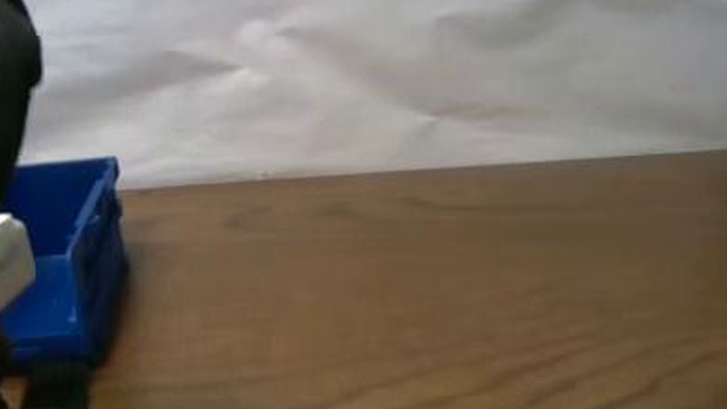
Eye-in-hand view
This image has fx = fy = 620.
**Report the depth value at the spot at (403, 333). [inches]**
Roughly 15.9 inches from the viewpoint.

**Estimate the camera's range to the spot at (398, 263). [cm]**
I'd say 48.5 centimeters.

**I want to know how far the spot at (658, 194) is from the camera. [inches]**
That's 24.0 inches.

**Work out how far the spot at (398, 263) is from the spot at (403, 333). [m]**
Estimated: 0.091 meters.

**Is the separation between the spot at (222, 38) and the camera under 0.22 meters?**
No.

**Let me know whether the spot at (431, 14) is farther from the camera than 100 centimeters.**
No.

